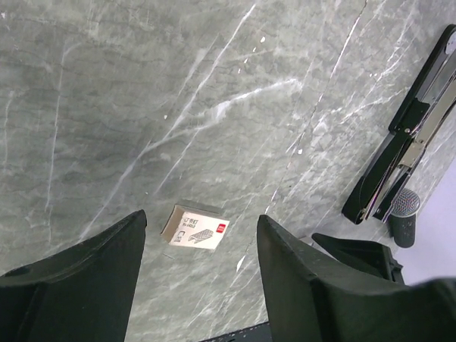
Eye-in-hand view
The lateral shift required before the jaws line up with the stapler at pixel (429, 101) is 28.9 cm right.
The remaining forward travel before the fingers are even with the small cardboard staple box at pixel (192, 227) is 4.5 cm.
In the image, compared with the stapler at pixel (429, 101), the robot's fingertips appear lower.
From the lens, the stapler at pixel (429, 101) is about 38.7 cm away.
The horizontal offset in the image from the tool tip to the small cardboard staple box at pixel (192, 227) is 1.1 cm left.
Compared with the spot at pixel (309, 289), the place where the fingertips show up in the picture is higher.
